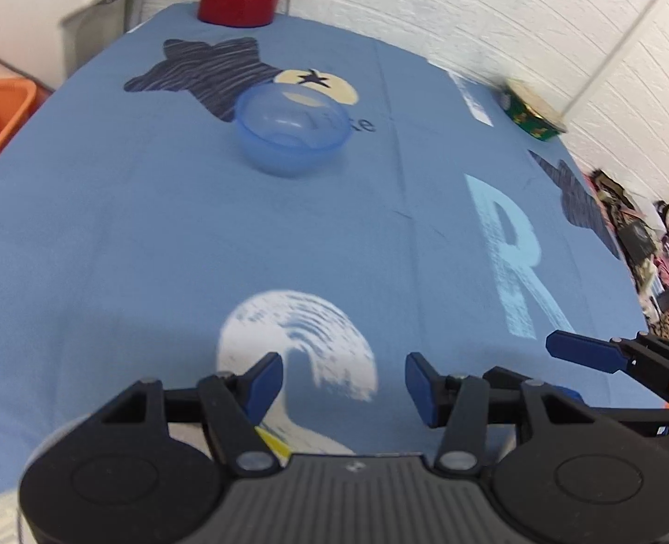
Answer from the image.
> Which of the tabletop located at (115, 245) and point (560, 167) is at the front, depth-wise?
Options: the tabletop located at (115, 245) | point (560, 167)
the tabletop located at (115, 245)
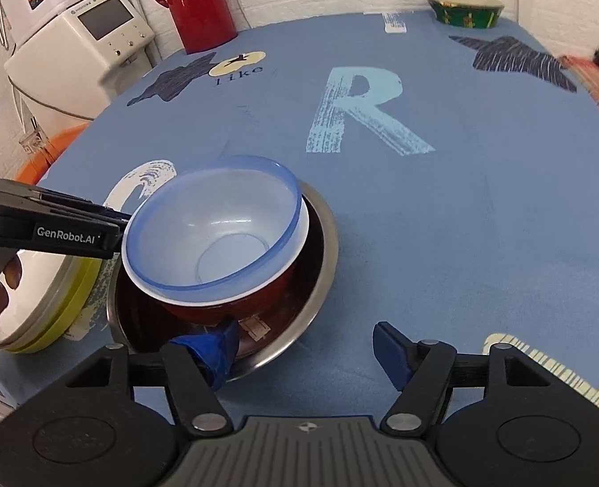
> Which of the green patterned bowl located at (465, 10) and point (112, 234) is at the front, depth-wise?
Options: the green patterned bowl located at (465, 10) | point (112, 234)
point (112, 234)
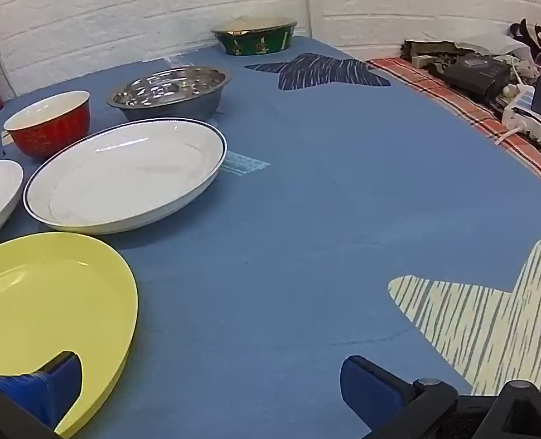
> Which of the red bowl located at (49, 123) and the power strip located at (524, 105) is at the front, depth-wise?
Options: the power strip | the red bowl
the red bowl
